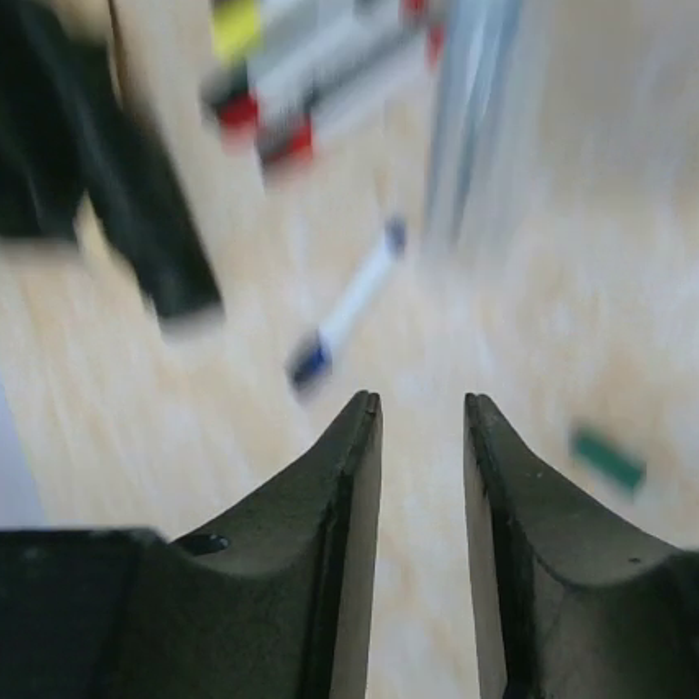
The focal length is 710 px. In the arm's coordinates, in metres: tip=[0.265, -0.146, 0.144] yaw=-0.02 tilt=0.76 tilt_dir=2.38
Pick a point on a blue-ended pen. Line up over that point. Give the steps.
Blue-ended pen: at (321, 346)
Where the gripper would land: (642, 259)
Error right in the picture ≈ -0.143 m
Error up in the picture ≈ -0.064 m
Picture right, in the arm's axes = (cos(yaw), sin(yaw)) = (cos(-0.02), sin(-0.02)) = (1.000, -0.020)
Picture up, in the arm's axes = (-sin(yaw), cos(yaw)) = (0.020, 1.000)
Move = error right * picture right + error up * picture up = -0.143 * (1.000, -0.020) + (-0.064) * (0.020, 1.000) = (-0.144, -0.061) m
New position = tip + move = (0.265, -0.146) + (-0.144, -0.061) = (0.121, -0.207) m
Distance to move = sqrt((-0.144)^2 + (-0.061)^2) = 0.156 m
Lined up before the move (within 0.02 m)? 0.156 >= 0.02, so no
